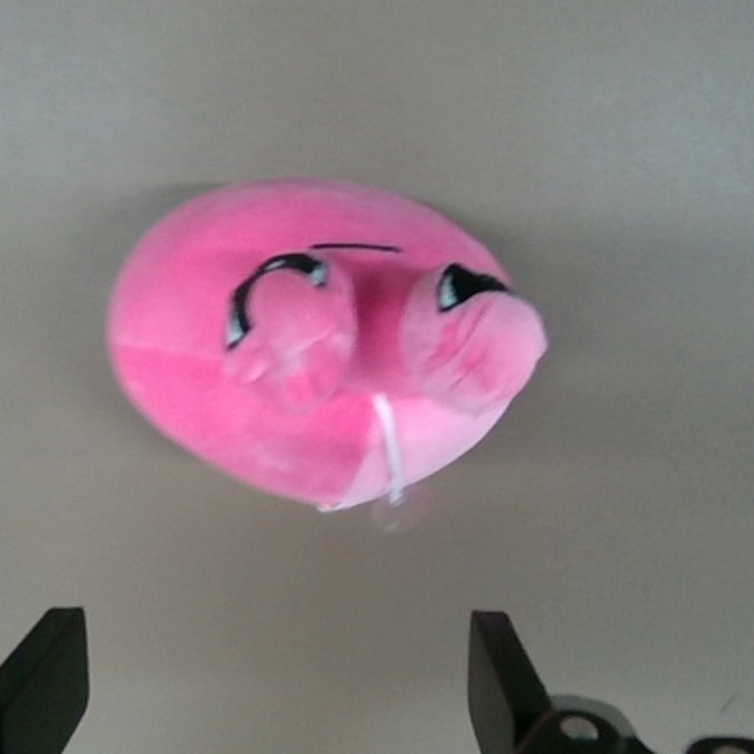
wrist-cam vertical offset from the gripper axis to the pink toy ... 70 millimetres up.
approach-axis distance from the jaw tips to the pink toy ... 76 millimetres.
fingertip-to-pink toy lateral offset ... 7 millimetres to the right.
